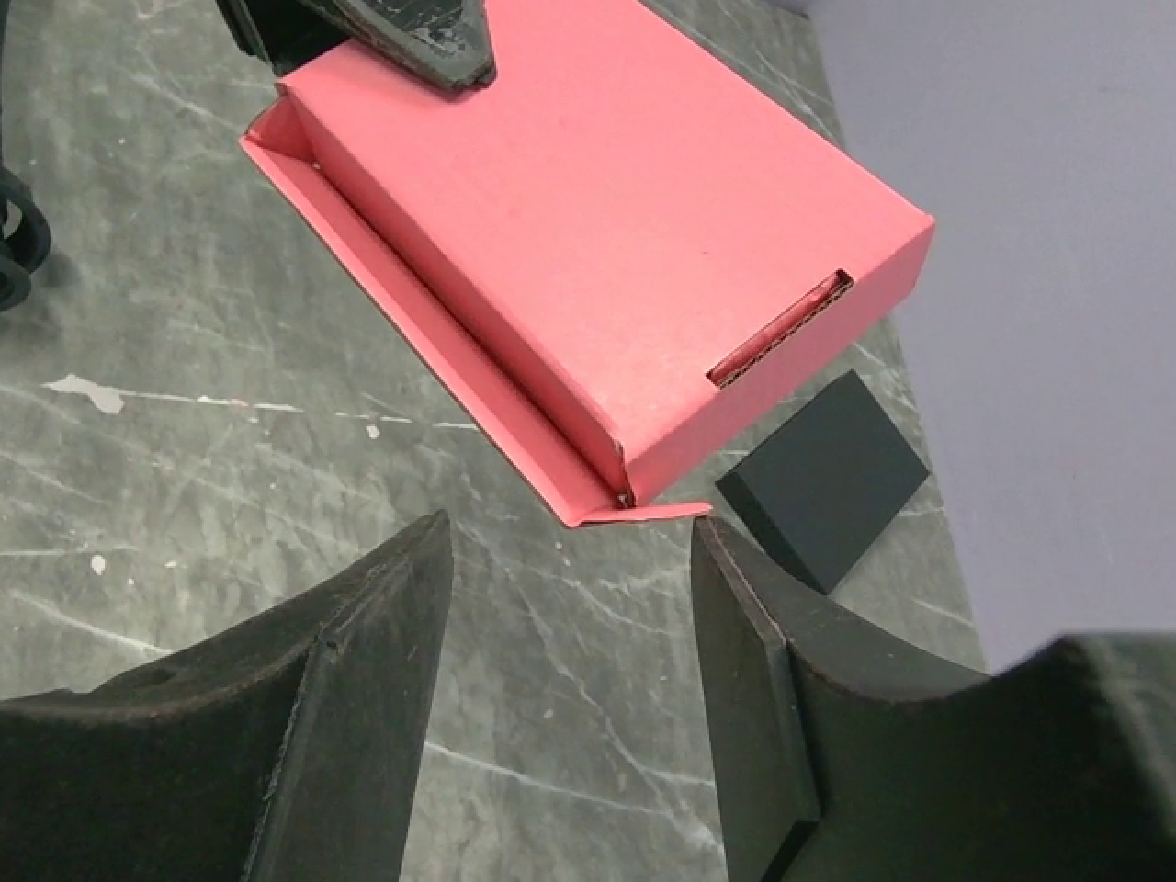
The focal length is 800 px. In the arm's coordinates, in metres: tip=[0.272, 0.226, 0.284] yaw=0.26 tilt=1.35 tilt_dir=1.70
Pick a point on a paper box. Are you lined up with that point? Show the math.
Paper box: pixel (618, 243)
Spot straight below the gripper: (571, 537)
Gap right in the picture ~ 0.000 m
Gap up in the picture ~ 0.055 m
Picture right, in the arm's axes = (cos(yaw), sin(yaw)) = (cos(0.26), sin(0.26)) = (0.966, 0.257)
Picture up, in the arm's axes = (-sin(yaw), cos(yaw)) = (-0.257, 0.966)
Move = gap right * picture right + gap up * picture up = 0.000 * (0.966, 0.257) + 0.055 * (-0.257, 0.966) = (-0.014, 0.053) m
Goal = tip + move = (0.272, 0.226) + (-0.014, 0.053) = (0.258, 0.279) m
Distance to move = sqrt((-0.014)**2 + 0.053**2) = 0.055 m
Lined up (within 0.02 m)? 0.055 >= 0.02, so no
